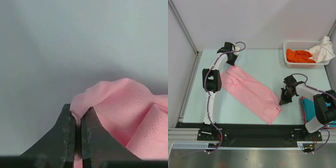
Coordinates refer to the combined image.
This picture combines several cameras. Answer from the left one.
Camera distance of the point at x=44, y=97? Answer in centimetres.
Maybe 16.2 centimetres.

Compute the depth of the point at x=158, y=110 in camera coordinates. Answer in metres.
That's 0.152 metres.

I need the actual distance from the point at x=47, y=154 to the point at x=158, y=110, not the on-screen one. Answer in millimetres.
92 millimetres or so.

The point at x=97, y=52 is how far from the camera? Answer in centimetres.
It's about 15.0 centimetres away.

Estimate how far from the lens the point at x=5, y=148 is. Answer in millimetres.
Roughly 176 millimetres.

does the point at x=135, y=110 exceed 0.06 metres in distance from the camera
yes

